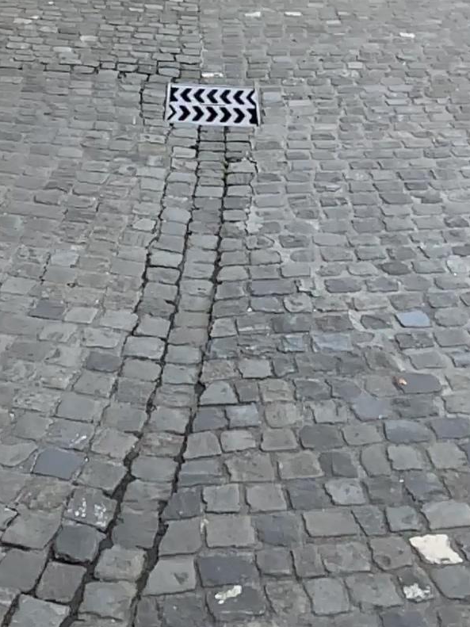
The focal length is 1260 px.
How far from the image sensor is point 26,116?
4.64 meters

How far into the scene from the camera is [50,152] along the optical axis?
4.34 metres

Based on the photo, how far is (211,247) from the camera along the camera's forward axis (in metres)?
3.75

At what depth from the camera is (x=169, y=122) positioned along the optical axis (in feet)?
15.4

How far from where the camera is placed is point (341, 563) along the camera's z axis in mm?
2464

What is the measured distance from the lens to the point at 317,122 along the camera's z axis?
4742 mm

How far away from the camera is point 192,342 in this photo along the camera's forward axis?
10.7 feet

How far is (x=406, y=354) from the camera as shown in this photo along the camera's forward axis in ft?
10.5

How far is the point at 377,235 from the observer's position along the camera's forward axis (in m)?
3.84
